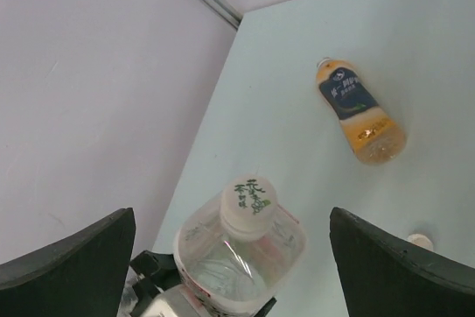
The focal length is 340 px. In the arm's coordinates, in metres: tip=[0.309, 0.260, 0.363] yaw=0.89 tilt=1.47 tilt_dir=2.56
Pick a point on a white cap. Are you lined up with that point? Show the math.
White cap: pixel (248, 200)
Where the gripper would land if lowered straight down: (462, 312)
Offset right in the image ≈ -0.013 m
Offset up in the image ≈ 0.022 m
Image right, in the arm's axes = (cos(yaw), sin(yaw)) = (cos(0.89), sin(0.89)) = (0.629, 0.777)
Image up, in the arm's axes = (-sin(yaw), cos(yaw)) = (-0.777, 0.629)
Move = offset right × image right + offset up × image up = -0.013 × (0.629, 0.777) + 0.022 × (-0.777, 0.629) = (-0.025, 0.004) m
New position = tip + move = (0.309, 0.260) + (-0.025, 0.004) = (0.284, 0.264) m
Length of the move = √((-0.025)² + 0.004²) = 0.025 m
Lined up (within 0.02 m)? 0.025 ≥ 0.02, so no
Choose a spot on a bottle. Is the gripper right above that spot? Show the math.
Bottle: pixel (376, 140)
Where the gripper would land if lowered straight down: (462, 312)
Offset right in the image ≈ -0.019 m
Offset up in the image ≈ 0.201 m
Image right, in the arm's axes = (cos(yaw), sin(yaw)) = (cos(0.89), sin(0.89)) = (0.629, 0.777)
Image up, in the arm's axes = (-sin(yaw), cos(yaw)) = (-0.777, 0.629)
Move = offset right × image right + offset up × image up = -0.019 × (0.629, 0.777) + 0.201 × (-0.777, 0.629) = (-0.168, 0.112) m
New position = tip + move = (0.309, 0.260) + (-0.168, 0.112) = (0.141, 0.372) m
Length of the move = √((-0.168)² + 0.112²) = 0.202 m
Lined up (within 0.02 m)? 0.202 ≥ 0.02, so no
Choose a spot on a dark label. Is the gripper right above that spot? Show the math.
Dark label: pixel (344, 90)
Where the gripper would land if lowered straight down: (462, 312)
Offset right in the image ≈ -0.041 m
Offset up in the image ≈ 0.300 m
Image right, in the arm's axes = (cos(yaw), sin(yaw)) = (cos(0.89), sin(0.89)) = (0.629, 0.777)
Image up, in the arm's axes = (-sin(yaw), cos(yaw)) = (-0.777, 0.629)
Move = offset right × image right + offset up × image up = -0.041 × (0.629, 0.777) + 0.300 × (-0.777, 0.629) = (-0.259, 0.157) m
New position = tip + move = (0.309, 0.260) + (-0.259, 0.157) = (0.050, 0.417) m
Length of the move = √((-0.259)² + 0.157²) = 0.303 m
Lined up (within 0.02 m)? 0.303 ≥ 0.02, so no
